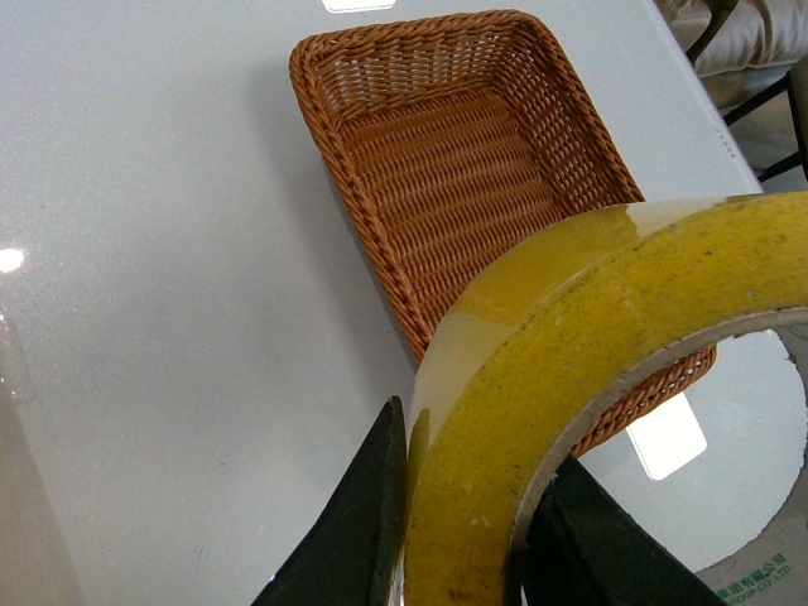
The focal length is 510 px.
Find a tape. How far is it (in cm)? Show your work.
Location: (594, 328)
Edges: (406, 517), (754, 195)
Apparent size = √((754 - 406)² + (517 - 195)²) = 474 px
Physical size ≈ 6.2 cm
Distance = focal length × physical size / apparent size = 510 × 6.2 / 474 = 6.7 cm
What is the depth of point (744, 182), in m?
0.563
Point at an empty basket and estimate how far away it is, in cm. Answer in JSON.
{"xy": [442, 166], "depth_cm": 42.4}
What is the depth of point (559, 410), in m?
0.066
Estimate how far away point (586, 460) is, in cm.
38.8
